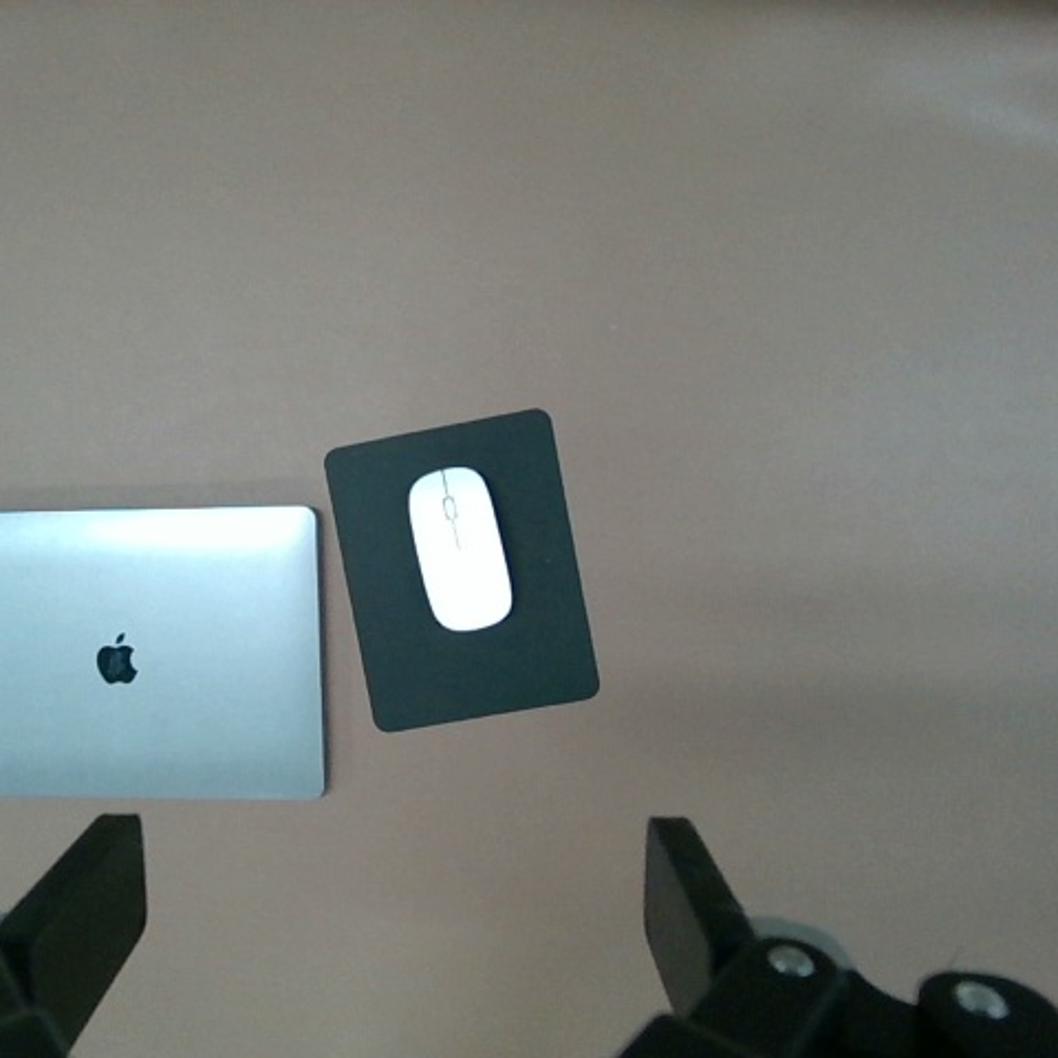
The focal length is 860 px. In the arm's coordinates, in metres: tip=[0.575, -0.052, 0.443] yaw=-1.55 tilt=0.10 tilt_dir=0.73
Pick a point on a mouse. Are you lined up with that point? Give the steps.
Mouse: at (457, 541)
Spot straight below the gripper: (476, 620)
Offset right in the image ≈ -0.013 m
Offset up in the image ≈ 0.055 m
Image right, in the arm's axes = (cos(yaw), sin(yaw)) = (cos(-1.55), sin(-1.55)) = (0.021, -1.000)
Image up, in the arm's axes = (-sin(yaw), cos(yaw)) = (1.000, 0.021)
Move = offset right × image right + offset up × image up = -0.013 × (0.021, -1.000) + 0.055 × (1.000, 0.021) = (0.055, 0.014) m
Target = tip + move = (0.575, -0.052) + (0.055, 0.014) = (0.630, -0.038) m
Length of the move = √(0.055² + 0.014²) = 0.057 m
Lined up (within 0.02 m)? 0.057 ≥ 0.02, so no
